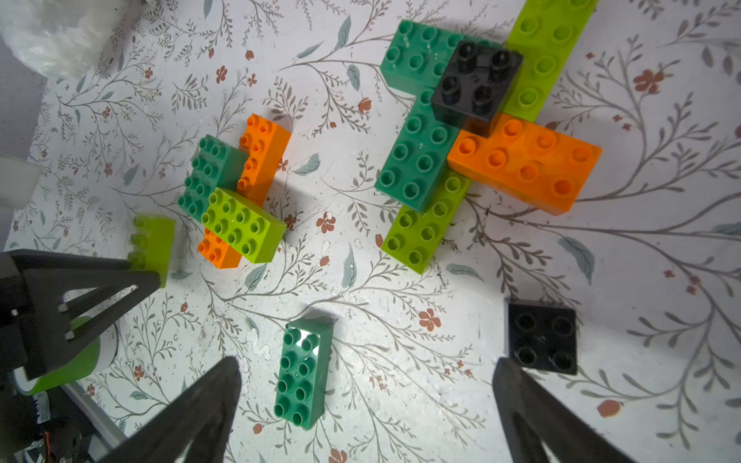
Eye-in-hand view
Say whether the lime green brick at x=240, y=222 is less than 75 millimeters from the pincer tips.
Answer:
nope
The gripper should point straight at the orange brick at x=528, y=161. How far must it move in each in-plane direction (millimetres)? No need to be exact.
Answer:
81 to the right, 57 up
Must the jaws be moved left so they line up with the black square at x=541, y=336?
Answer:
nope
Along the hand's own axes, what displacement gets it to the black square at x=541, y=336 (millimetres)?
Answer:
93 to the right, 24 down, 38 forward
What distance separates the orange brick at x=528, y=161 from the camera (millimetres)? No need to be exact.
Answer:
131
